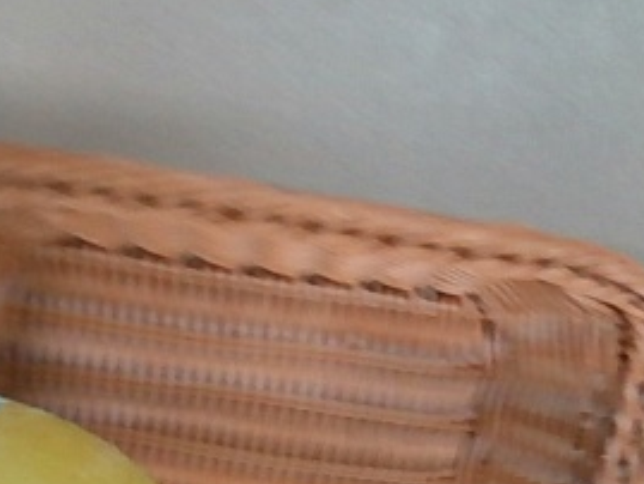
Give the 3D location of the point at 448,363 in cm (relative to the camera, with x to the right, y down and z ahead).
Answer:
(4.4, 4.3, 33.0)

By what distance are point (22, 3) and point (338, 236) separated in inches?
4.97

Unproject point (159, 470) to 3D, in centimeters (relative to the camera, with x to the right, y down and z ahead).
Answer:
(-5.9, 8.3, 32.6)

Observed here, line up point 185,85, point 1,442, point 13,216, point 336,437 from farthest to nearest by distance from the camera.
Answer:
point 336,437 → point 185,85 → point 13,216 → point 1,442

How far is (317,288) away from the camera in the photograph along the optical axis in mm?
321

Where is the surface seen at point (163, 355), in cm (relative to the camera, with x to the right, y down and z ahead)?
(-5.5, 4.0, 31.9)

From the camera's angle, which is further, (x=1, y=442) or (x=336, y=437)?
(x=336, y=437)

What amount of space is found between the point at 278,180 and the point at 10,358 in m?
0.11

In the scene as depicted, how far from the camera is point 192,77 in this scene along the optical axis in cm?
30.7

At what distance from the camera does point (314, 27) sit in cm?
30.9

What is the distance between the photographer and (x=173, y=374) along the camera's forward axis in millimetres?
320

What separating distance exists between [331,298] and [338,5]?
0.311 ft

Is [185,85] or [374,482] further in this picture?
[374,482]

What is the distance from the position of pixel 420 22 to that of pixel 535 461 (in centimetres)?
14.9

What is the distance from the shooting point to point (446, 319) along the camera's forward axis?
1.071ft

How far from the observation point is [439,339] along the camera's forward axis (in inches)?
12.91

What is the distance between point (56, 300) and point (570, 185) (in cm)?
17.9

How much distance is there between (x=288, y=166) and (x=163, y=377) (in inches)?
3.33

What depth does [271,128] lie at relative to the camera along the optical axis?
1.027 ft

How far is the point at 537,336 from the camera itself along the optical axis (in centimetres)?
31.5

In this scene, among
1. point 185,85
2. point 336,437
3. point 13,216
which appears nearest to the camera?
point 13,216

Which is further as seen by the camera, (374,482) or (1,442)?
(374,482)

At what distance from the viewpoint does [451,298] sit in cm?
32.4
